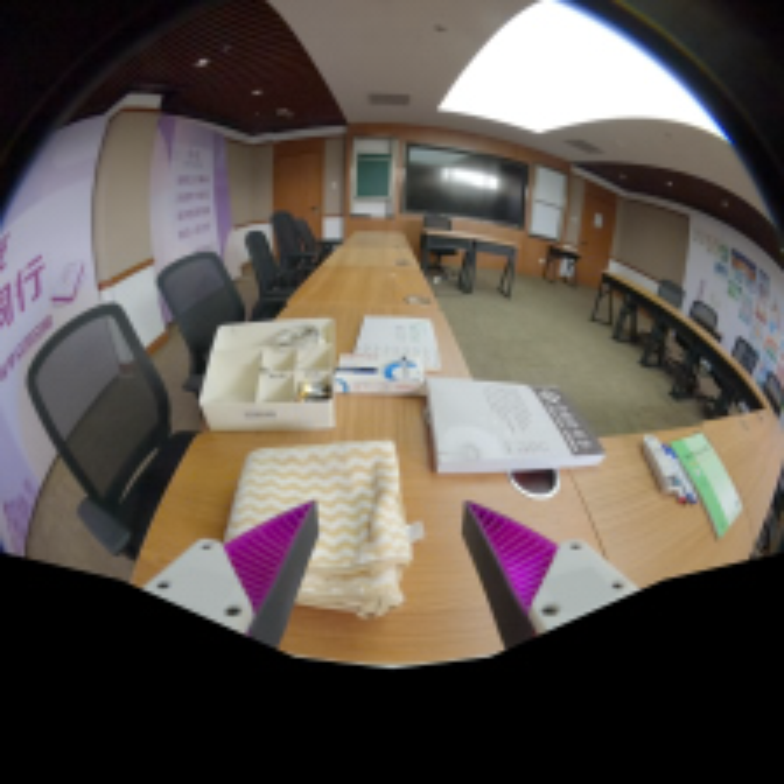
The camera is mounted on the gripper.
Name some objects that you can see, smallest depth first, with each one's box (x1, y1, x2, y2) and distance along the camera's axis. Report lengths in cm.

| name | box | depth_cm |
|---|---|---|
| yellow striped cloth | [224, 441, 413, 616] | 24.8 |
| white storage box | [200, 318, 336, 430] | 44.5 |
| white thick book | [427, 378, 606, 472] | 45.0 |
| white thick book | [354, 315, 441, 371] | 71.7 |
| black mesh chair | [158, 252, 245, 396] | 104.2 |
| black mesh chair | [245, 231, 298, 318] | 175.6 |
| black mesh chair | [270, 210, 318, 284] | 227.0 |
| black mesh chair | [298, 217, 340, 262] | 263.9 |
| large black screen | [406, 144, 528, 228] | 441.5 |

